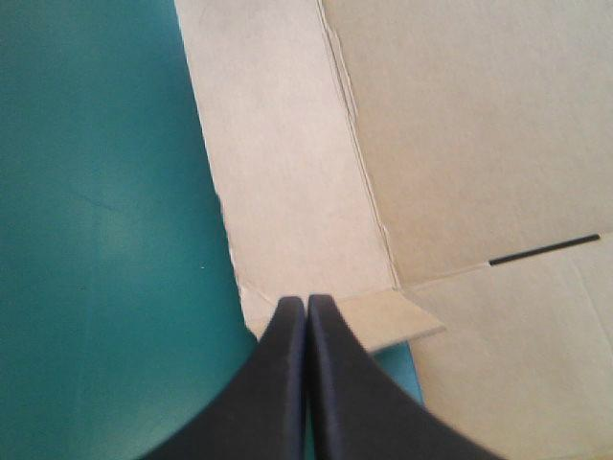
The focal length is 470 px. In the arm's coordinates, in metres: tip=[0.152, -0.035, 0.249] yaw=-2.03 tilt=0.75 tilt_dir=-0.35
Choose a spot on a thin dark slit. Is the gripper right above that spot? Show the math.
Thin dark slit: pixel (544, 249)
Where the gripper would land: (338, 370)
Offset right in the picture ≈ 0.134 m
Offset up in the picture ≈ 0.069 m
Picture right, in the arm's axes = (cos(yaw), sin(yaw)) = (cos(-2.03), sin(-2.03)) = (-0.443, -0.896)
Picture up, in the arm's axes = (-sin(yaw), cos(yaw)) = (0.896, -0.443)
Move = offset right × picture right + offset up × picture up = 0.134 × (-0.443, -0.896) + 0.069 × (0.896, -0.443) = (0.002, -0.151) m
Goal = tip + move = (0.152, -0.035) + (0.002, -0.151) = (0.154, -0.186) m
Distance to move = √(0.002² + (-0.151)²) = 0.151 m
Lined up (within 0.02 m)? 0.151 ≥ 0.02, so no
